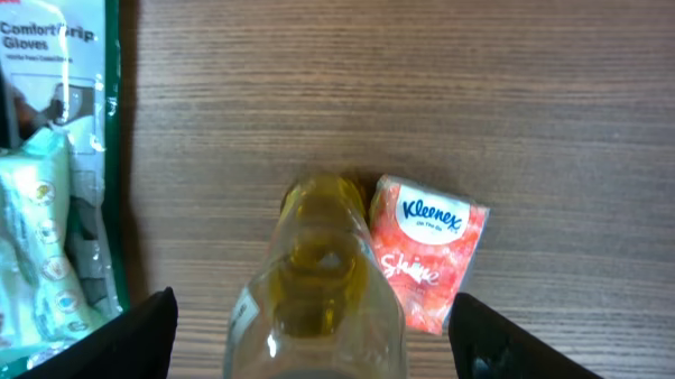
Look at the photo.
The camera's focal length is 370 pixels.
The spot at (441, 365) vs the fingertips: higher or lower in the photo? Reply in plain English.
In the photo, the spot at (441, 365) appears lower than the fingertips.
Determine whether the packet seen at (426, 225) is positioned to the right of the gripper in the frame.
yes
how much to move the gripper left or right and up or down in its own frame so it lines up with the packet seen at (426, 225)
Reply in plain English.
The gripper should go 55 mm right and 24 mm down.
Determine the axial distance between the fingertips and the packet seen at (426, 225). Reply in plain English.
79 mm from the fingertips.
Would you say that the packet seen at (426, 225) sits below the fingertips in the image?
No.
